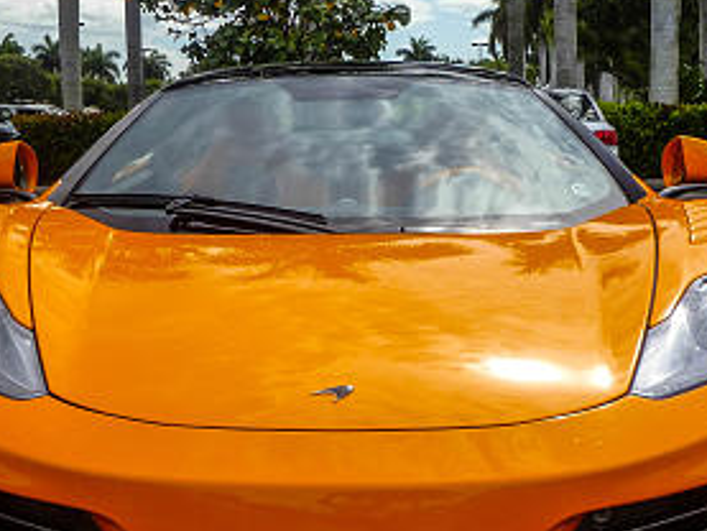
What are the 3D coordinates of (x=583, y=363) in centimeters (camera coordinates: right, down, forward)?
(41, 18, 232)

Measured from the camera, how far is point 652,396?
7.38 ft

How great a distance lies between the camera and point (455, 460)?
2.09 meters

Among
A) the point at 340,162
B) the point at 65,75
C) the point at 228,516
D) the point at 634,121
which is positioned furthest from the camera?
the point at 65,75

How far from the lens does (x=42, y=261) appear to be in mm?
2709

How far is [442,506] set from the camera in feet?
6.70

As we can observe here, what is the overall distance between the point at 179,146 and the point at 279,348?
1271 mm

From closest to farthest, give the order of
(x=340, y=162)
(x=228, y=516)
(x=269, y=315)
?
(x=228, y=516) < (x=269, y=315) < (x=340, y=162)

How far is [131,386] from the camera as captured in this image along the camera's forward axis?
225cm

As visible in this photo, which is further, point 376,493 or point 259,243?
point 259,243

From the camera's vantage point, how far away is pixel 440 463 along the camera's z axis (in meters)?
2.08

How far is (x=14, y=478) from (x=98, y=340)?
34 cm

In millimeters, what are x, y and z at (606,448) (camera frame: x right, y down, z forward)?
(416, 301, 2133)

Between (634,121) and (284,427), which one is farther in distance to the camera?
(634,121)

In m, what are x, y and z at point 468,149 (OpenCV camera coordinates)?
(0.30, -0.31, 3.42)

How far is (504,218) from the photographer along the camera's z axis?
3.08m

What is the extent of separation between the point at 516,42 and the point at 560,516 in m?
31.6

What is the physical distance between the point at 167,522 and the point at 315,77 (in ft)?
6.69

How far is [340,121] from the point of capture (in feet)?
11.6

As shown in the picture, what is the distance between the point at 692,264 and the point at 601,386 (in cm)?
55

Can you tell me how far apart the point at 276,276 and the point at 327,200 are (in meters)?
0.60

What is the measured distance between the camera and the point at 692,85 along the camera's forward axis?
25864mm

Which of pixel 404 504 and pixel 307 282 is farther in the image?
pixel 307 282
